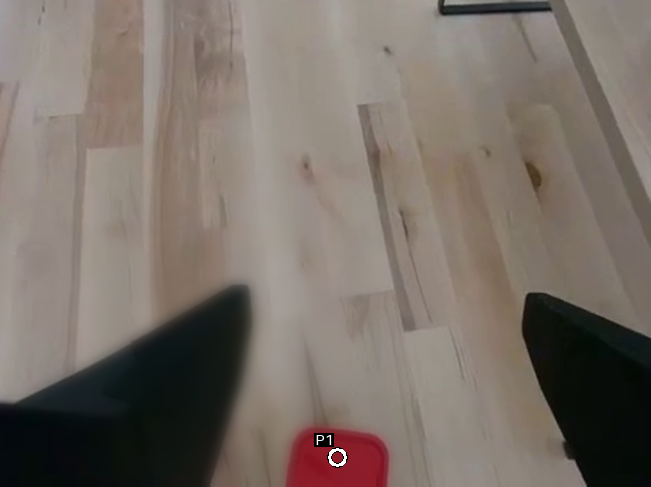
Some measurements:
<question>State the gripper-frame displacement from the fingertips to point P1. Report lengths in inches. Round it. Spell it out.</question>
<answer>Left by one inch; down by five inches; forward by three inches</answer>
